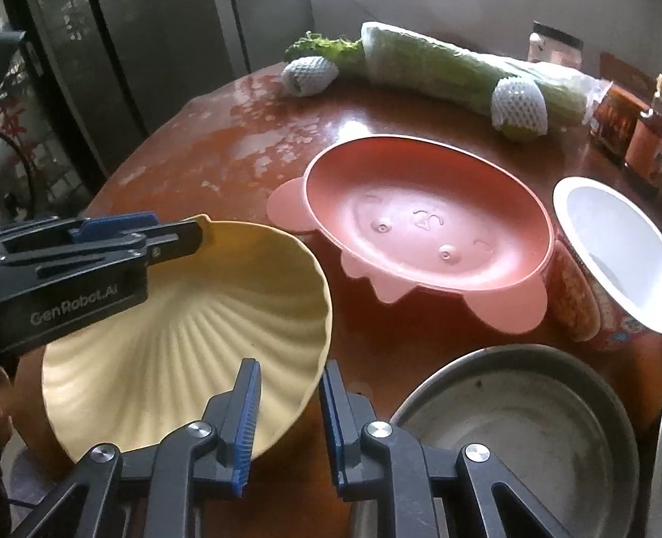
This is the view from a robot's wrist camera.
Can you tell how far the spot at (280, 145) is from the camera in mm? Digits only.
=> 279
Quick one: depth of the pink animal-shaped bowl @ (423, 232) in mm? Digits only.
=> 197
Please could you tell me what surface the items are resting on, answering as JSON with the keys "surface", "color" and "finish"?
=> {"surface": "tabletop with a curved edge", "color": "reddish-brown", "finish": "glossy"}
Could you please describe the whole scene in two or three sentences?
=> Dark gripper jaws reach in from the left and bottom of the view, and the one on the left is holding the edge of a yellow, shell-like ridged dish. Nearby are a pink bowl with a face molded inside, a round grey metal dish and a tub with a white interior. Towards the back lie a long green vegetable in clear wrapping and two items in white foam netting, with a few jars and bottles at the right.
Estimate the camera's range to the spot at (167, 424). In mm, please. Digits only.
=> 117
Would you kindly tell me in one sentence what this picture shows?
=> It shows robotic grippers among a yellow ridged dish, a pink animal-like bowl, a metal dish, a tub and some wrapped produce.
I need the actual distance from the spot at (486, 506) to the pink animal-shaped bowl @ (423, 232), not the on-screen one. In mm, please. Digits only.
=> 167
